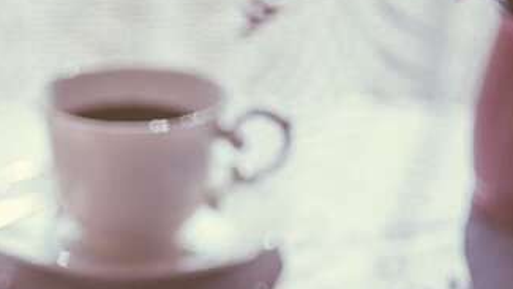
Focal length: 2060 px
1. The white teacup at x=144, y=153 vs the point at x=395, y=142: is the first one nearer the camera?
yes
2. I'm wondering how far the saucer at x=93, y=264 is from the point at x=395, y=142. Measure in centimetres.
25.1 centimetres
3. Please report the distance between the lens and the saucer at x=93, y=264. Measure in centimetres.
103.7 centimetres
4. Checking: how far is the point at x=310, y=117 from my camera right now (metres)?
1.240 metres
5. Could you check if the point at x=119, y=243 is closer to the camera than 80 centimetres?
no
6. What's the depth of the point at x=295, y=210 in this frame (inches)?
44.3 inches
